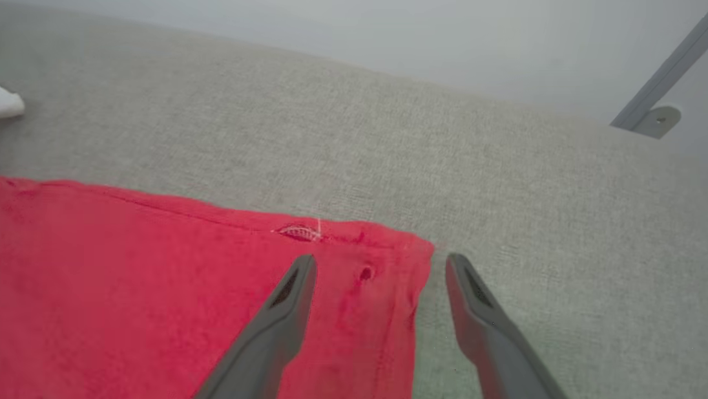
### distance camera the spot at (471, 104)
0.25 m

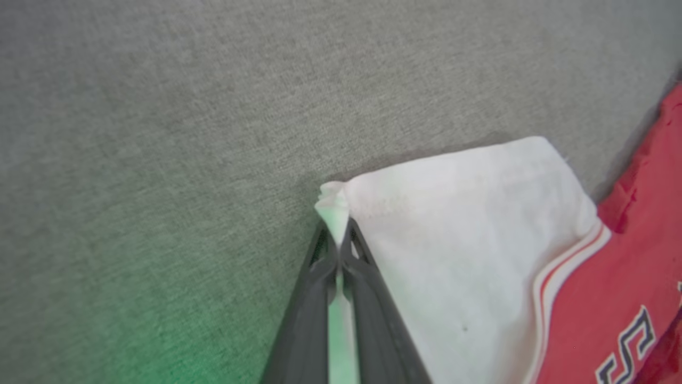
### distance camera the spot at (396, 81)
0.14 m

